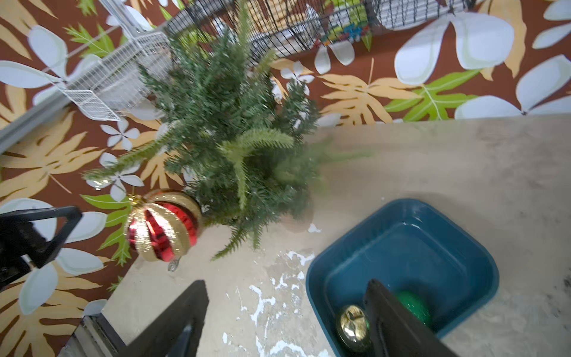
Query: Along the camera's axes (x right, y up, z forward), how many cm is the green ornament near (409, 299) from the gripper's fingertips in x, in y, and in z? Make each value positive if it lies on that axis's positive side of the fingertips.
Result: (17.6, -11.0, 18.8)
